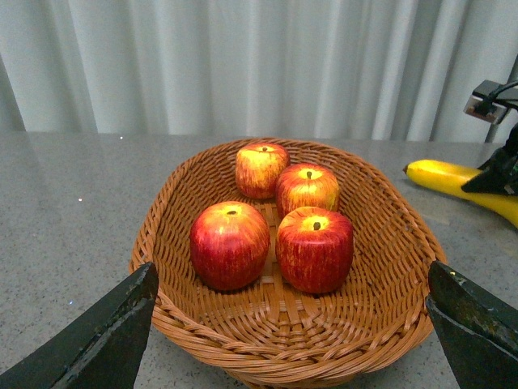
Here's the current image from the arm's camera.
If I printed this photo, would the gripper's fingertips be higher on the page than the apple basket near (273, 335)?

Yes

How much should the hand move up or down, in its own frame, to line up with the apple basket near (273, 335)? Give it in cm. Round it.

Down 14 centimeters

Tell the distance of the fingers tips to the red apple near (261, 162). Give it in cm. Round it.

28 centimeters

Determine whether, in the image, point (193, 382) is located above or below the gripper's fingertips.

Below

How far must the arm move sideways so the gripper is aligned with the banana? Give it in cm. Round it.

Right 25 centimeters

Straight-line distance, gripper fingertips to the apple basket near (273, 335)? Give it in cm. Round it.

16 centimeters

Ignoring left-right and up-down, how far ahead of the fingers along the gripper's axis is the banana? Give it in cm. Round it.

33 centimeters

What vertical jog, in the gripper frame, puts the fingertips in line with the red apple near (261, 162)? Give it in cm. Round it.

Down 8 centimeters

